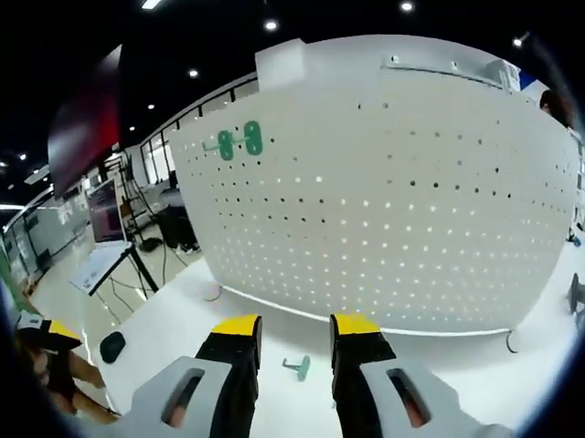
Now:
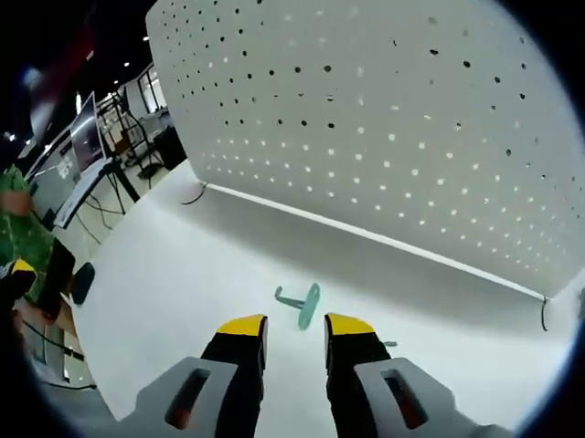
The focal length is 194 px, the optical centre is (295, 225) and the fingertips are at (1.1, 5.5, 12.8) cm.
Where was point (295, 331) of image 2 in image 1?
[294, 383]
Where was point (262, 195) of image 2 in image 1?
[271, 299]
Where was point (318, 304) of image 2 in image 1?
[310, 367]
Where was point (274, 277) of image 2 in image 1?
[281, 353]
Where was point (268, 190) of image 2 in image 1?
[276, 294]
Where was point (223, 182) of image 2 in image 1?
[237, 286]
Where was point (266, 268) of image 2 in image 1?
[275, 347]
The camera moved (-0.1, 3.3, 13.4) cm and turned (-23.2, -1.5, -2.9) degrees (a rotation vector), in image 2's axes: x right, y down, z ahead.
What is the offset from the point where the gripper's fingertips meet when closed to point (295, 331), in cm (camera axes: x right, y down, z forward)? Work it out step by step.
Same point in image 1: (294, 383)
Lens distortion: too large to triangulate
Depth by eye ≈ 16.0 cm
Right of the camera ≈ 0.0 cm
Down from the camera ≈ 9.8 cm
From the fingertips = (right, down, depth) - fingertips = (0.0, 9.8, 16.0) - (1.1, 5.5, 12.8) = (-1.1, 4.3, 3.2) cm
Is that point where the fingertips would close? no
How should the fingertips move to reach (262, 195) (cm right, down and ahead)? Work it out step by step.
Same point in image 1: (271, 299)
Lens distortion: too large to triangulate
Depth by eye ≈ 26.9 cm
Right of the camera = (x - centre x) × depth / focal length = (262 - 295) × 26.9 / 194 = -4.6 cm
Down from the camera = (y - centre y) × depth / focal length = (195 - 225) × 26.9 / 194 = -4.2 cm
From the fingertips = (right, down, depth) - fingertips = (-4.6, -4.2, 26.9) - (1.1, 5.5, 12.8) = (-5.7, -9.7, 14.1) cm
Is that point where the fingertips would close? no
